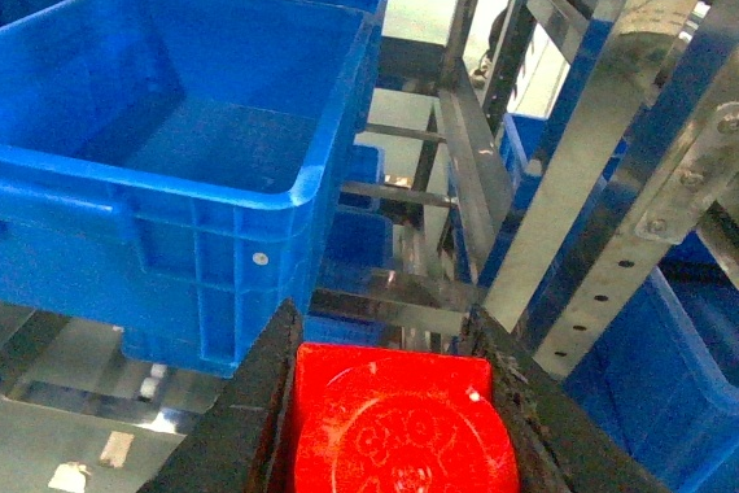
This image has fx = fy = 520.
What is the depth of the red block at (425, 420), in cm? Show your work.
True size ~ 3.1 cm
Edges: (291, 420), (502, 420)
Size in pixels = 502 - 291 = 211 px
Depth = focal length * true size / size in pixels = 520 * 3.1 / 211 = 7.6 cm
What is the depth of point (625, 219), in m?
0.408
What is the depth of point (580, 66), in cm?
31.9
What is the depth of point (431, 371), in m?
0.079
